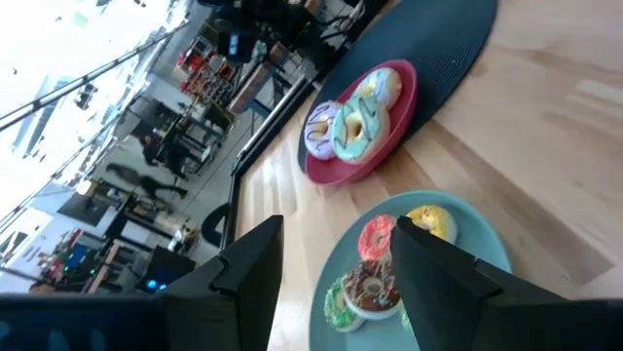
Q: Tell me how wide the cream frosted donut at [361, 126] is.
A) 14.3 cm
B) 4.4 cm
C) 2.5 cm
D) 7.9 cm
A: D
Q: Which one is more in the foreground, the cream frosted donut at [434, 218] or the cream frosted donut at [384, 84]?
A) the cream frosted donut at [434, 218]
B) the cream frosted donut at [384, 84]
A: A
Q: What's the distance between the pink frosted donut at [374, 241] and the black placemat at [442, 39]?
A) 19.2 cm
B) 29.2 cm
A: B
